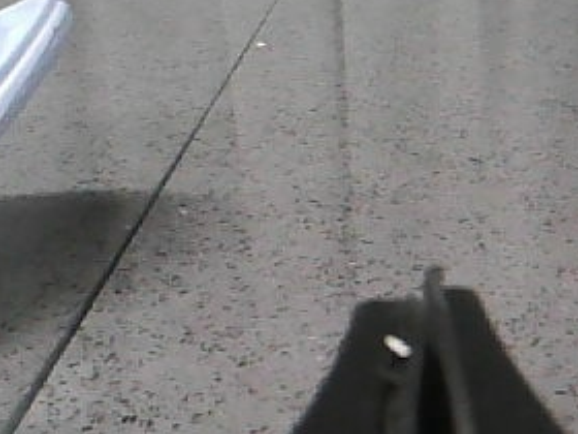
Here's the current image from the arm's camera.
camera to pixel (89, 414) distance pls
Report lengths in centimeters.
About 29 cm.
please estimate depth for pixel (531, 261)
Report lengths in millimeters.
About 334 mm.
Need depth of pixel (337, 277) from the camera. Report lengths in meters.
About 0.34 m.
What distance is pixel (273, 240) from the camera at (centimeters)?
About 36 cm.
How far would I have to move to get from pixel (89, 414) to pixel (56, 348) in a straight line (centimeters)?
About 4 cm.
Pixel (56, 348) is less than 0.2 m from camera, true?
No.
